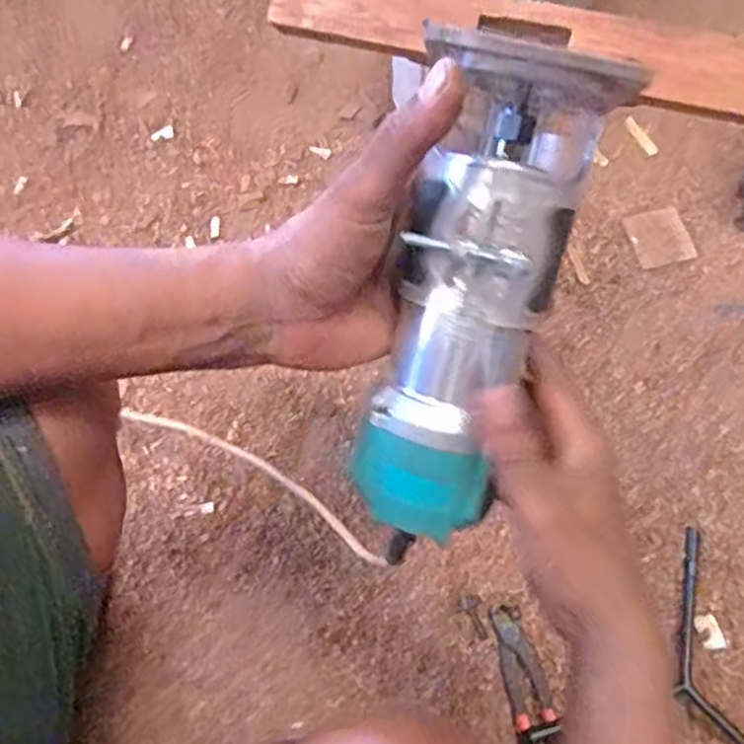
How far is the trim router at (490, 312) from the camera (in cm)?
29.5
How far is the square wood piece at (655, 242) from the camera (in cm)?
77.6
